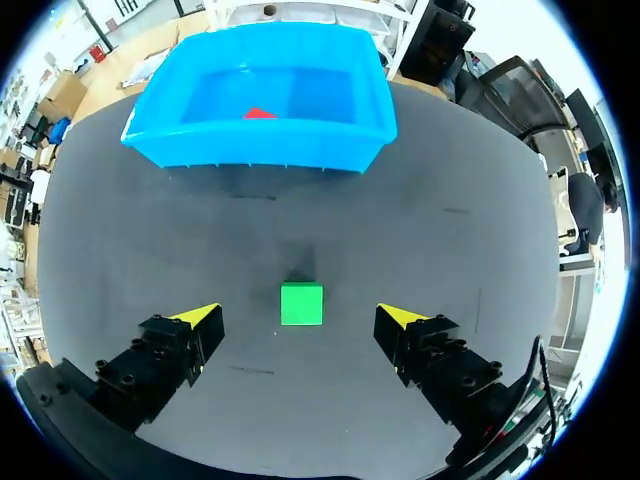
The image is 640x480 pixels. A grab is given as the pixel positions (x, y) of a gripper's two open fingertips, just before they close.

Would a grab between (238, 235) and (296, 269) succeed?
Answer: No

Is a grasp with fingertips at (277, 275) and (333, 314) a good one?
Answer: Yes

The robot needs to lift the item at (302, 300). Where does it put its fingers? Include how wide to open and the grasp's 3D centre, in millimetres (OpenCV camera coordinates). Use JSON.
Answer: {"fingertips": [[269, 300], [332, 300]], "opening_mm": 50, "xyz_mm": [-6, 53, 161]}

